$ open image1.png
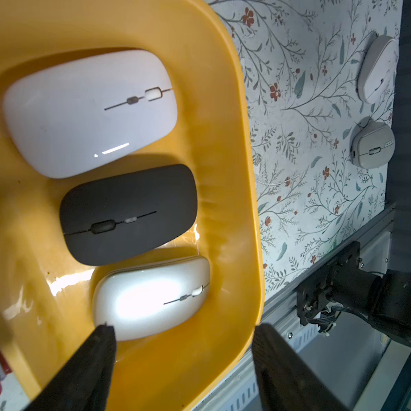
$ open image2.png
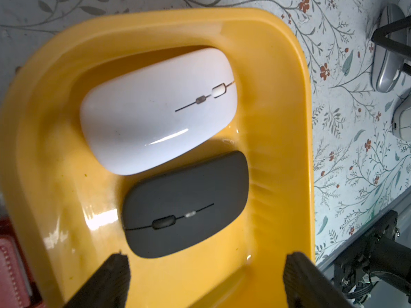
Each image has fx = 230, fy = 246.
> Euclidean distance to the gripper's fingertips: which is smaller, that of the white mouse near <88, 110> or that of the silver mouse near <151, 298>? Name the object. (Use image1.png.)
the silver mouse
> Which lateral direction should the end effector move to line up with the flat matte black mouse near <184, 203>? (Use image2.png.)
left
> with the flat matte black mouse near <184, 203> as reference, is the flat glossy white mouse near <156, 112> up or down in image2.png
up
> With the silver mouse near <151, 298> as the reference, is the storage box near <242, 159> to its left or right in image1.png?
right
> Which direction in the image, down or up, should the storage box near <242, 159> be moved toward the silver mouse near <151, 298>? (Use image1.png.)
down
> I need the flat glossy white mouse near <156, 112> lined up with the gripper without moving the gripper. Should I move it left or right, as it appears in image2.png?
right
